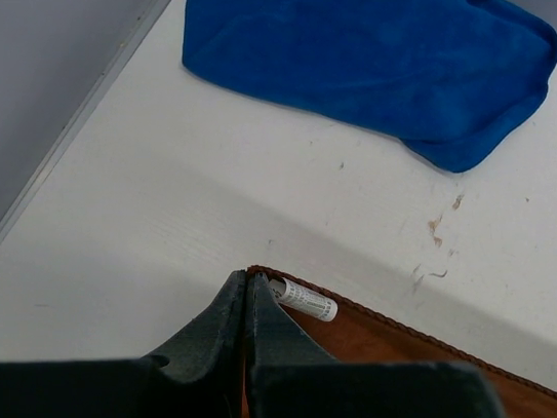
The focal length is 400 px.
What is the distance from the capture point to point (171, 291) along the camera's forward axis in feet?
0.980

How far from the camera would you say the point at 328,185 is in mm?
336

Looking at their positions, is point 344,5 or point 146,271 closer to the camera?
point 146,271

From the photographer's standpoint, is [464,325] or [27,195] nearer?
[27,195]

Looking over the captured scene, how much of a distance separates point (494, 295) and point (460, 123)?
0.484 ft

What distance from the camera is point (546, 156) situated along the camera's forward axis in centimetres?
37.4

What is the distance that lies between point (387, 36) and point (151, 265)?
0.275 m

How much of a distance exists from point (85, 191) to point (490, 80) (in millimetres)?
359

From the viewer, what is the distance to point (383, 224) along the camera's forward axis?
335 millimetres

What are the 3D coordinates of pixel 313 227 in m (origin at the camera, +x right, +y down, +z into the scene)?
(0.028, 0.015, 0.326)

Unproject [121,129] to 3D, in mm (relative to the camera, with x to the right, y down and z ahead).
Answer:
(-128, -64, 322)

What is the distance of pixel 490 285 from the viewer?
33.7cm

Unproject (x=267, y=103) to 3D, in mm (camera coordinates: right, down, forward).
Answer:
(-10, -91, 346)

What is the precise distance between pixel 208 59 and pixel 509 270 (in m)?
0.314

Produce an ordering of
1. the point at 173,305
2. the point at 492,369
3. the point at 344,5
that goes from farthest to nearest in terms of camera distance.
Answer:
the point at 344,5 → the point at 492,369 → the point at 173,305

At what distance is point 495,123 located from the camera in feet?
1.133

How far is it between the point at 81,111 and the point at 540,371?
43.0 cm

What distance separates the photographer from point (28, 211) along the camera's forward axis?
0.975ft

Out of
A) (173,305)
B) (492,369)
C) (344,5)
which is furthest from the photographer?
(344,5)

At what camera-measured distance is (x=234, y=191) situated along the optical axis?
323 mm

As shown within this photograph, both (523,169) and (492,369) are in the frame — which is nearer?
(492,369)

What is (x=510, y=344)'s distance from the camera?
1.072ft

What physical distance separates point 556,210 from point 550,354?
0.416 feet
